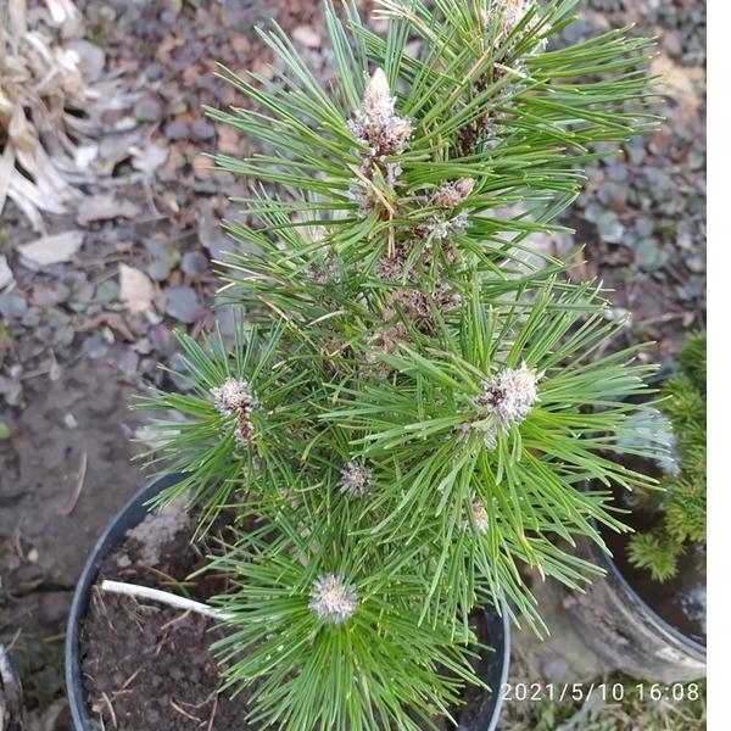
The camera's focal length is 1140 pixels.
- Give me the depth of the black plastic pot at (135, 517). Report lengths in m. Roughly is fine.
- 0.60 m from the camera.
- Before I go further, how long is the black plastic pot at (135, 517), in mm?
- close to 220 mm
